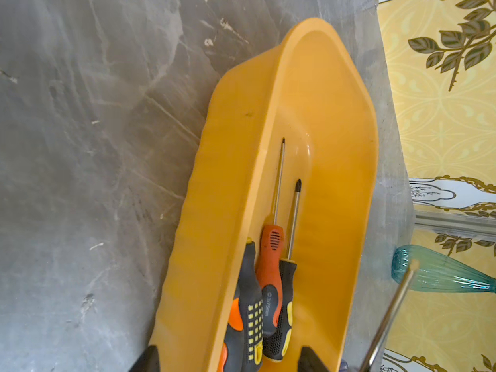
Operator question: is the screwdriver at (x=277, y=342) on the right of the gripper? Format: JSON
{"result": true}
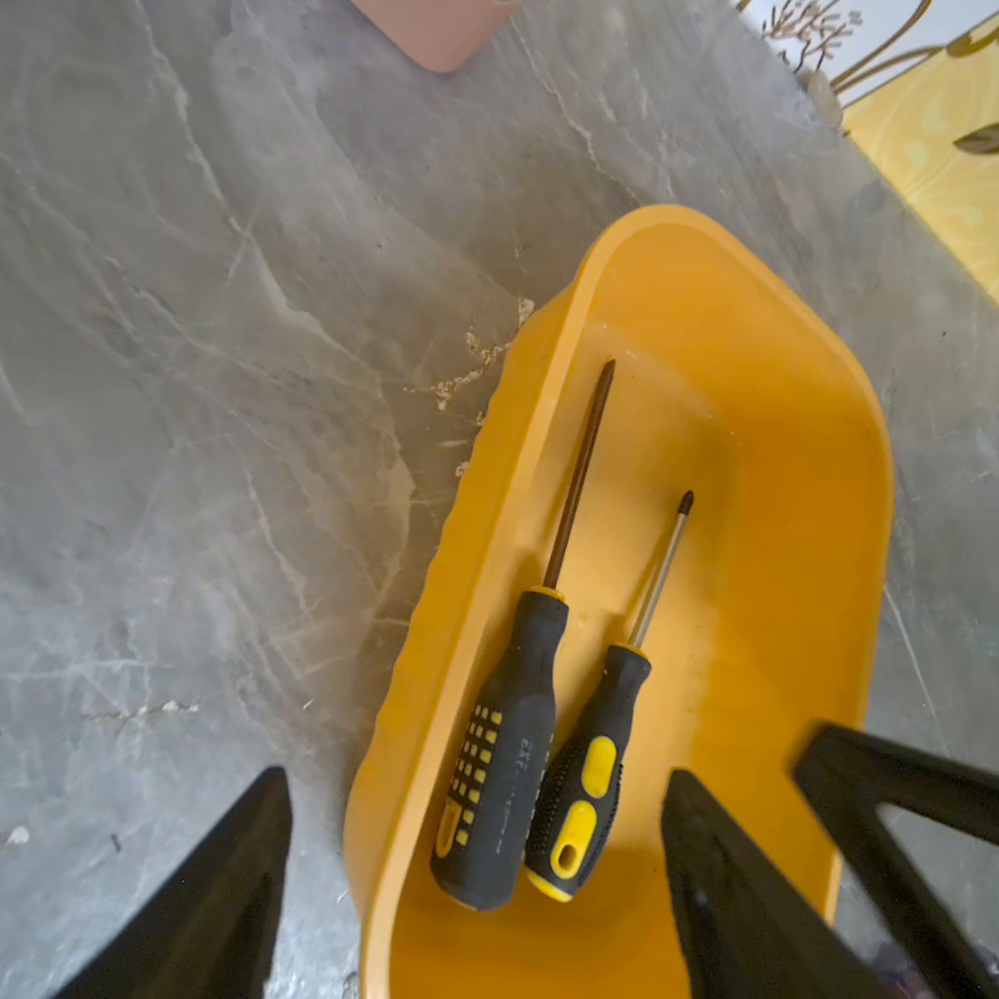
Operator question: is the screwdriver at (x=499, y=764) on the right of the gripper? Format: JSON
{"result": true}
